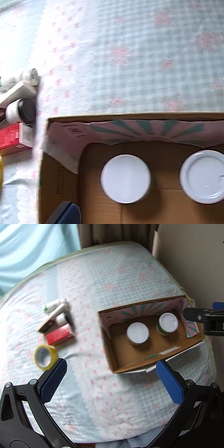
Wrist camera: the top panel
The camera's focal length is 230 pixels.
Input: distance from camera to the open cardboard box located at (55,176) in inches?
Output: 12.3 in
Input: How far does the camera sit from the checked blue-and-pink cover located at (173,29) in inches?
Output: 16.3 in
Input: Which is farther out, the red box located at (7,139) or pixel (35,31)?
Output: pixel (35,31)
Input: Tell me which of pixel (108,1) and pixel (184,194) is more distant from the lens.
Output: pixel (108,1)
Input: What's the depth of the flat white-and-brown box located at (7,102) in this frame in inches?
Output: 17.7 in
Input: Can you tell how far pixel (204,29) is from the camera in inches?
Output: 15.4 in
